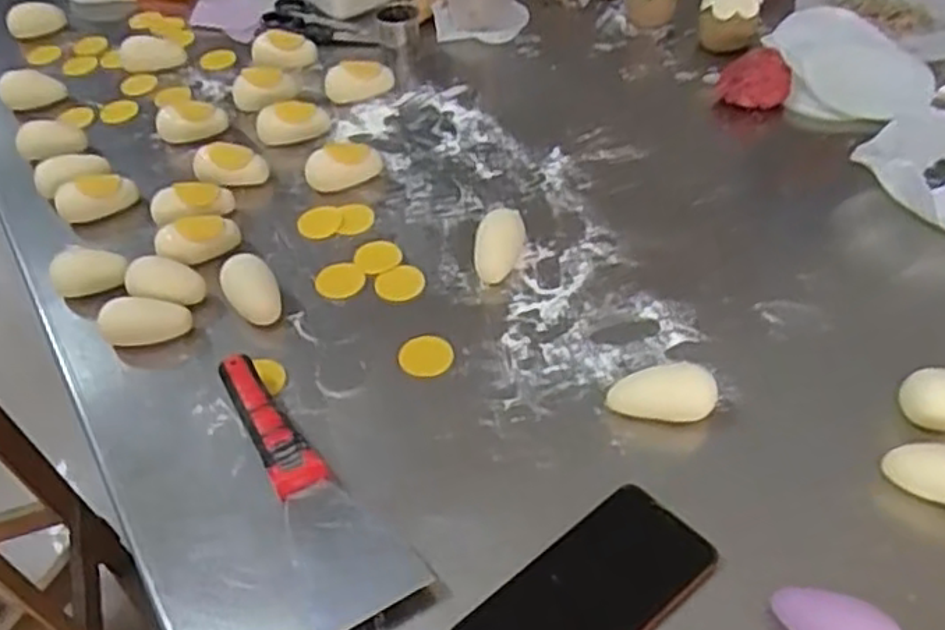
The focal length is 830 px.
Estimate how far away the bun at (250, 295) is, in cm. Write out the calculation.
Opposite edges: (251, 253), (252, 325)
Actual size ~ 5.8 cm
Size in the image = sqrt((252 - 251)**2 + (325 - 253)**2) = 72 px
Depth = focal length * actual size / size in the image = 830 * 5.8 / 72 = 66.9 cm
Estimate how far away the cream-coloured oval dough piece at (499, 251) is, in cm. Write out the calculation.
Opposite edges: (504, 207), (490, 286)
Actual size ~ 6.7 cm
Size in the image = sqrt((504 - 490)**2 + (286 - 207)**2) = 80 px
Depth = focal length * actual size / size in the image = 830 * 6.7 / 80 = 69.5 cm
